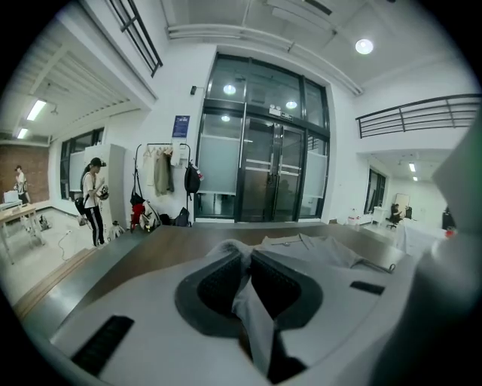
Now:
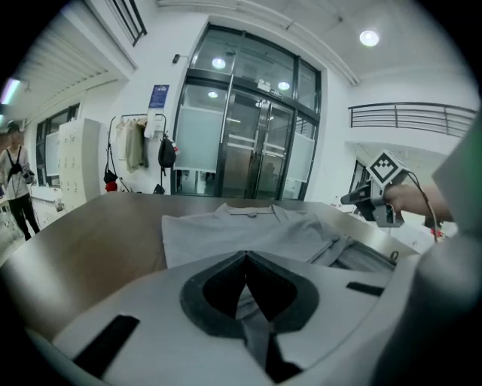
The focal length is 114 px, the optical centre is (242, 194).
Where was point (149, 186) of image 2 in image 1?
[174, 209]
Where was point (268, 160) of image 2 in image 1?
[283, 177]
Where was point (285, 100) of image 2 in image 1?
[295, 122]
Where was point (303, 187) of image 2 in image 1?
[319, 203]
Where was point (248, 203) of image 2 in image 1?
[279, 232]
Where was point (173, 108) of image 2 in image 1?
[195, 137]
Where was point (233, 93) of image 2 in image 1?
[248, 120]
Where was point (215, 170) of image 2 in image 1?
[234, 193]
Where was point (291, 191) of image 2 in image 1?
[308, 206]
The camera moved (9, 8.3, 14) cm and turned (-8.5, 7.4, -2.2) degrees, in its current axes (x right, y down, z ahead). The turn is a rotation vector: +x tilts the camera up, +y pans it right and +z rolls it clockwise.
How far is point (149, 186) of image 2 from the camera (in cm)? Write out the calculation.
In image 1: (174, 209)
Lens distortion: too large to triangulate
Estimated depth ~ 170.4 cm
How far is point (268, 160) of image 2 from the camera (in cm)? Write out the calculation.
In image 1: (283, 177)
Lens distortion: small
With the camera's turn undone = (283, 177) rotated by (8.5, -7.4, 2.2) degrees = (269, 161)
Shift in x = 269 - 268 = 1 px, too small to triangulate
Estimated depth ~ 254.9 cm
